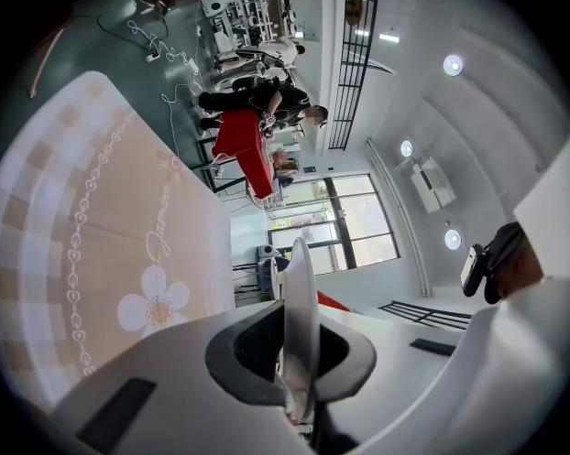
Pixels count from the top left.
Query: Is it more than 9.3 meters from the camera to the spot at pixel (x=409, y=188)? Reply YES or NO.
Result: NO
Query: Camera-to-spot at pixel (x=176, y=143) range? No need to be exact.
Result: approx. 1.0 meters
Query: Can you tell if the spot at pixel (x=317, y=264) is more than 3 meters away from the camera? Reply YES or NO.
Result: YES
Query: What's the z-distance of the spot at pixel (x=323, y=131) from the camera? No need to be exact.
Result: approx. 4.1 meters
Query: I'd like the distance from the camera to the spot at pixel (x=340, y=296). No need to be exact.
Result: approx. 3.4 meters
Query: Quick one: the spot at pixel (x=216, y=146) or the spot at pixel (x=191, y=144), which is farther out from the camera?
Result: the spot at pixel (x=191, y=144)
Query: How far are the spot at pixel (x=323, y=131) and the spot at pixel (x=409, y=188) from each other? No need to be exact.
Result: approx. 3.6 meters
